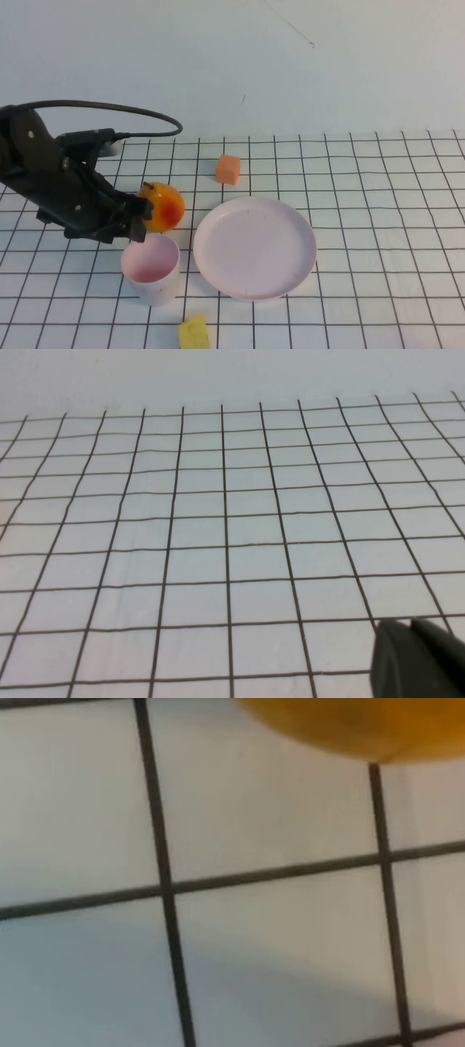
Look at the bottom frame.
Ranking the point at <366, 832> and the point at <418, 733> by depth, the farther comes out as the point at <366, 832>.
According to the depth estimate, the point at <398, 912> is 21.2 centimetres from the camera.
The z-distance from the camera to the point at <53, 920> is 19.4 centimetres.
